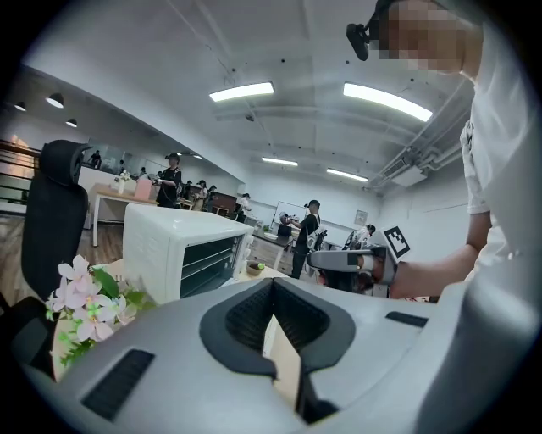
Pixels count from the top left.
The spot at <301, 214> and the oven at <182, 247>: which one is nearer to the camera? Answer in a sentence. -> The oven at <182, 247> is the nearer one.
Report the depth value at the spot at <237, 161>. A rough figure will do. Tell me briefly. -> 4.8 m or so.
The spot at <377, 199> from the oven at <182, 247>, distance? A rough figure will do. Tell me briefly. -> Looks like 6.0 m.
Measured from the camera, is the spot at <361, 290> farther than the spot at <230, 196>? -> No
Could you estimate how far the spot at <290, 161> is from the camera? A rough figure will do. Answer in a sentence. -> I'd estimate 3.7 m.
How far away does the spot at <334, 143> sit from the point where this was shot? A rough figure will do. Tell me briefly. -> 3.0 m, roughly.
